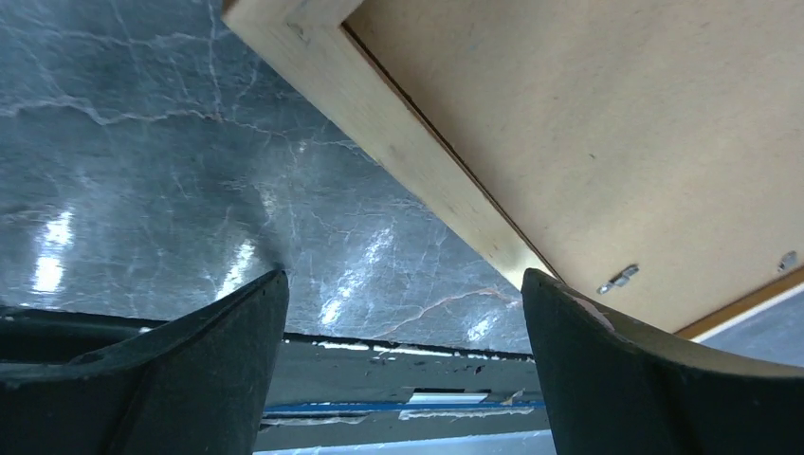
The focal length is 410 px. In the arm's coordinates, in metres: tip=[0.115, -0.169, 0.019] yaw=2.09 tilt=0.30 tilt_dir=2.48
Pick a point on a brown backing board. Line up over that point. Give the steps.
Brown backing board: at (615, 108)
Going straight down, the gripper lands at: (392, 250)
Gap right in the image: about 0.073 m
Gap up in the image: about 0.054 m
Image right, in the arm's axes = (cos(yaw), sin(yaw)) = (cos(2.09), sin(2.09)) = (-0.496, 0.868)
Image up, in the arm's axes = (-sin(yaw), cos(yaw)) = (-0.868, -0.496)
Move = gap right * image right + gap up * image up = 0.073 * (-0.496, 0.868) + 0.054 * (-0.868, -0.496) = (-0.083, 0.037) m
Target = tip + move = (0.115, -0.169) + (-0.083, 0.037) = (0.032, -0.132) m
Distance to move = sqrt((-0.083)^2 + 0.037^2) = 0.091 m
Already lined up (within 0.02 m)? 0.091 >= 0.02, so no
